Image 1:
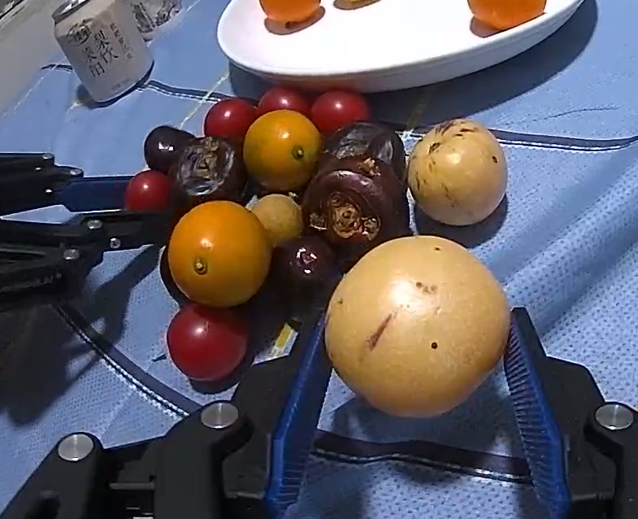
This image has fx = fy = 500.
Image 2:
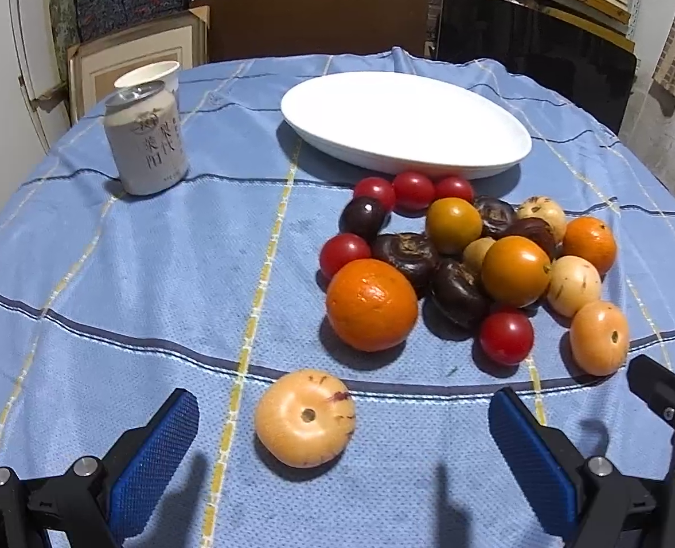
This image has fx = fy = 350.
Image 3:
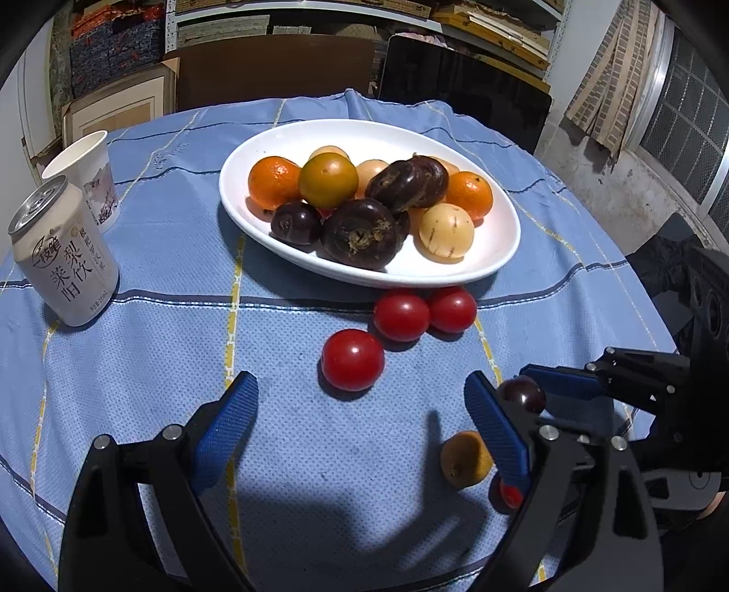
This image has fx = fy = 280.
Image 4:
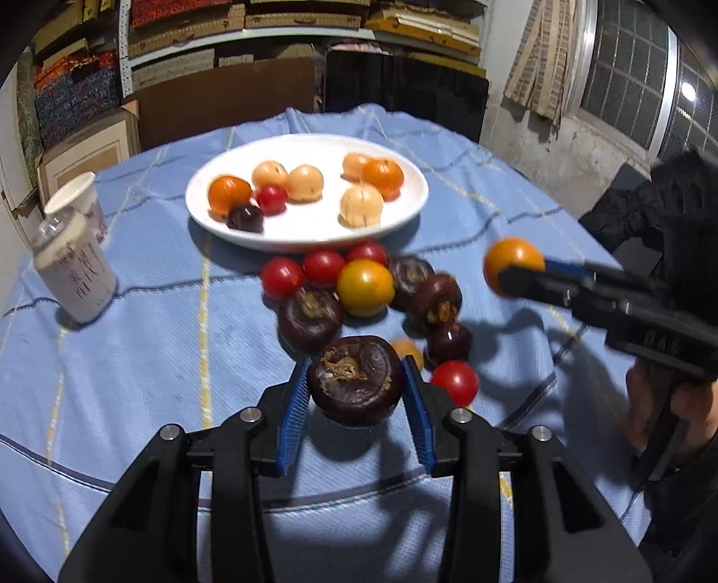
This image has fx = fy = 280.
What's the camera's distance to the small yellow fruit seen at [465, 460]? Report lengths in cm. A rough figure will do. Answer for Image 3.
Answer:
11 centimeters
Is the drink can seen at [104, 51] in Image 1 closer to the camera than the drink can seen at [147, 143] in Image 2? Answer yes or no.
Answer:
no
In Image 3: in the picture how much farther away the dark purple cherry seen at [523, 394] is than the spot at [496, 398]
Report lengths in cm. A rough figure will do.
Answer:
4 centimeters
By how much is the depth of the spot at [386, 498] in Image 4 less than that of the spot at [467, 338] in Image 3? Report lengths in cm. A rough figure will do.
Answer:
5 centimeters
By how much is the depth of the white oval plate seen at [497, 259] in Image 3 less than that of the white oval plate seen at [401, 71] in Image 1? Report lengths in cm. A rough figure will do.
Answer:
5 centimeters
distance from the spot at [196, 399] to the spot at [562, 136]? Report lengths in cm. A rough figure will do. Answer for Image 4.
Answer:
169 centimeters
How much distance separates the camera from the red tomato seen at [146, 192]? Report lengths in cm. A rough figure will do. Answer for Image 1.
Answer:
24 centimeters
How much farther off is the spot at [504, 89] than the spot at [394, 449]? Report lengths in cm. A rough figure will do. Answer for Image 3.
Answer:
81 centimeters
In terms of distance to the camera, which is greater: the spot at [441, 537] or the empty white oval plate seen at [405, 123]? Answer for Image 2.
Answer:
the empty white oval plate seen at [405, 123]
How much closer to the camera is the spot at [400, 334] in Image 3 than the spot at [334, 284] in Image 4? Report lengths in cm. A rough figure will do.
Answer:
5 centimeters
